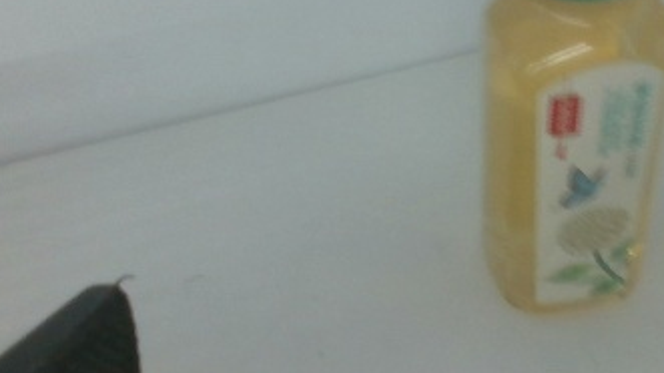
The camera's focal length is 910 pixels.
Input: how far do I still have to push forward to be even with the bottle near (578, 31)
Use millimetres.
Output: 187
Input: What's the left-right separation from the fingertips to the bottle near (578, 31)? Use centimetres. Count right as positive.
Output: +5.9
